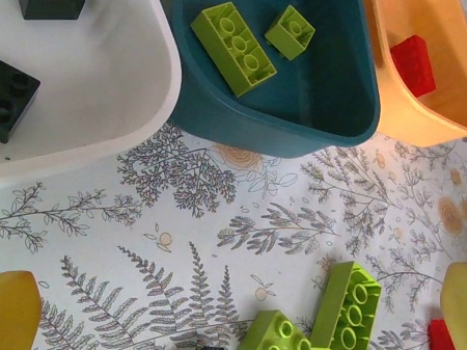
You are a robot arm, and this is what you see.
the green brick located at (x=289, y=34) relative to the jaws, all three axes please 0.043 m right, 0.006 m up, 0.260 m forward
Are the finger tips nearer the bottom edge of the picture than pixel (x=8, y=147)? yes
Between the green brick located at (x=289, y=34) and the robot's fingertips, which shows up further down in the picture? the robot's fingertips
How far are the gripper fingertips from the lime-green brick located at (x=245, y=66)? 0.213 m
